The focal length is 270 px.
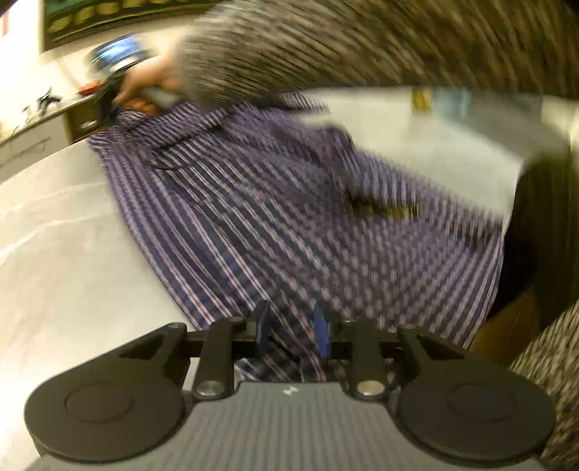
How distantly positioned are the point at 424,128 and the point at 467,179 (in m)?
0.23

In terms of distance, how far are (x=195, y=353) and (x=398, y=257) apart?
168 millimetres

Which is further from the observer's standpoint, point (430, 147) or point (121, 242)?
point (430, 147)

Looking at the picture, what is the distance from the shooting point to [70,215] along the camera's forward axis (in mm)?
205

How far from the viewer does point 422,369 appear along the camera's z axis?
0.06 m

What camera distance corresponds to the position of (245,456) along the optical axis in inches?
1.62

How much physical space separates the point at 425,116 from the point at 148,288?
0.73 m

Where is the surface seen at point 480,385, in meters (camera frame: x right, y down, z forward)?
(0.051, 0.038, 0.052)

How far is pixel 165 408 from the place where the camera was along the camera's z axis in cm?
5.0

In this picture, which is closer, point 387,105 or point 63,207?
point 63,207

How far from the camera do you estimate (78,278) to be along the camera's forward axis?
0.15m

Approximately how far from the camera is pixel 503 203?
0.30m

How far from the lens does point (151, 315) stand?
145mm

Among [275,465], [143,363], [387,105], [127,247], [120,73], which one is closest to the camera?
[275,465]

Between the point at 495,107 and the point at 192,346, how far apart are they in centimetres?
176.6

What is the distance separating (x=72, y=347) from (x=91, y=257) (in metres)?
0.08

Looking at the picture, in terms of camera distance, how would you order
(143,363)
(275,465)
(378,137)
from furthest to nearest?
(378,137)
(143,363)
(275,465)

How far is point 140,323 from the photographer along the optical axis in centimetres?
13.9

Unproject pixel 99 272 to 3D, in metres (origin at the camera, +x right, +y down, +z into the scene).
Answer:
(-0.141, 0.021, 0.162)

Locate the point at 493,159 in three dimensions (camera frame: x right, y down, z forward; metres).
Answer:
(0.436, -0.182, 0.445)

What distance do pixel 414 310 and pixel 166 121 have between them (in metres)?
0.43

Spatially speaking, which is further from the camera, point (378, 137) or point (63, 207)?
point (378, 137)

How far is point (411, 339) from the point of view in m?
0.08
